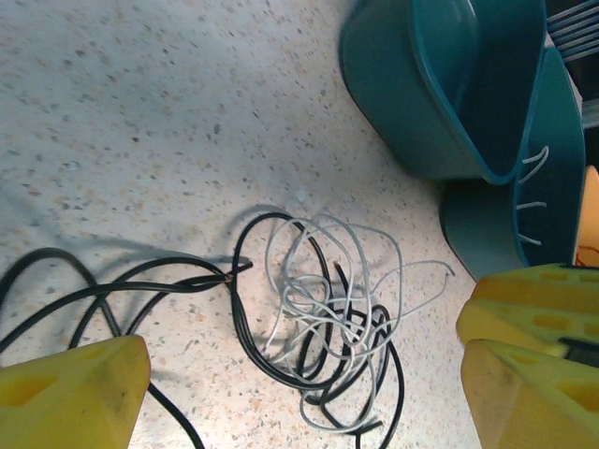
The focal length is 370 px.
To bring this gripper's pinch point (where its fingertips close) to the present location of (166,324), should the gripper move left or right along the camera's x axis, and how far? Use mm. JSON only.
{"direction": "left", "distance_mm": 61}

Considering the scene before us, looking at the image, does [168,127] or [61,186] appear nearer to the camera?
[61,186]

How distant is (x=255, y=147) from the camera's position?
199 mm

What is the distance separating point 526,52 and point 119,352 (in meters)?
0.401

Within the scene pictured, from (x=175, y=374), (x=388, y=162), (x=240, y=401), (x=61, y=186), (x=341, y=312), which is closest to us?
(x=61, y=186)

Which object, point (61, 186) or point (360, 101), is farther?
point (360, 101)

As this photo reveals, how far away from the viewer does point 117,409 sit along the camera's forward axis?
80 mm

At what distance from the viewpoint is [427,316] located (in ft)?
1.004

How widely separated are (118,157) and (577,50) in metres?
0.757

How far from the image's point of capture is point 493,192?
28.3 cm

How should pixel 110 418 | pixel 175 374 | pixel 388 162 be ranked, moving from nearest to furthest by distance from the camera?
1. pixel 110 418
2. pixel 175 374
3. pixel 388 162

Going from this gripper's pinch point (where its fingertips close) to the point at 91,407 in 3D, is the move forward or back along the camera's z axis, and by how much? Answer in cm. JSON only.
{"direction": "back", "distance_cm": 2.3}

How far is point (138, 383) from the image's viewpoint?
8.9cm

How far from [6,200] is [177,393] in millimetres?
105

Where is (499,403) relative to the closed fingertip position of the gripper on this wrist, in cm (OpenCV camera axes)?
(4.1, 0.4, -1.6)

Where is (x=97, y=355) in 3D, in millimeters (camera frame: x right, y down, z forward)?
(-43, 28, 77)

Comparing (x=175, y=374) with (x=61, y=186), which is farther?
(x=175, y=374)

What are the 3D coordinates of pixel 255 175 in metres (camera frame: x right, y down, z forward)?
(-0.024, -0.026, 0.198)

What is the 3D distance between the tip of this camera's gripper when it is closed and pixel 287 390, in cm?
12.9

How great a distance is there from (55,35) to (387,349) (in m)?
0.257

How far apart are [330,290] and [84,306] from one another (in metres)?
0.136

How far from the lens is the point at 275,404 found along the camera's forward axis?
0.659 feet

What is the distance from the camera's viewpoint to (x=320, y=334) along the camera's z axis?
8.77 inches

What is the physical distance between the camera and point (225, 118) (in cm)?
18.8

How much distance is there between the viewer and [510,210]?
26.8cm

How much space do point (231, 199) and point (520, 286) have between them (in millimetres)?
137

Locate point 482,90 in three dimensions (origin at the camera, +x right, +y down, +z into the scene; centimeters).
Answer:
(17.2, -12.6, 33.9)
